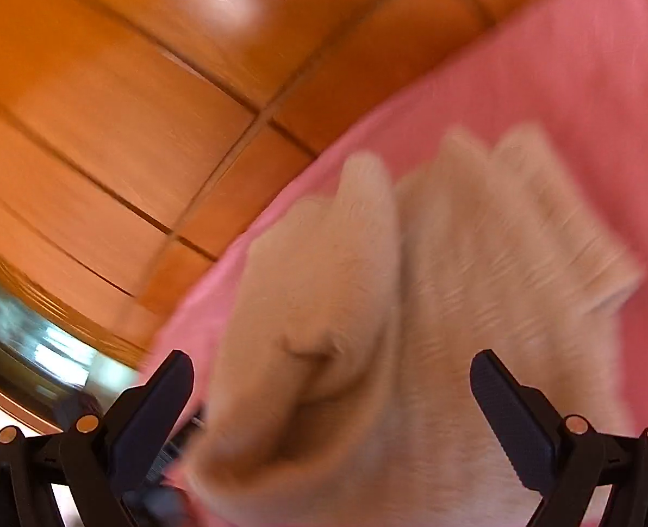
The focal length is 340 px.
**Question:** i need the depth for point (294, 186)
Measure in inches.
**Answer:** Estimated at 22.5 inches.

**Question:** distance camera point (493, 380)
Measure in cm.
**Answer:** The depth is 8.9 centimeters.

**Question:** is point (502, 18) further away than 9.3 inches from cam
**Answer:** yes

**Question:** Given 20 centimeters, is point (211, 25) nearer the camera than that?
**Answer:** no

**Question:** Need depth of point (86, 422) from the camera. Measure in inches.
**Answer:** Estimated at 2.4 inches.

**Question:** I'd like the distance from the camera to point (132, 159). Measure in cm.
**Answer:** 58.5 centimeters from the camera.

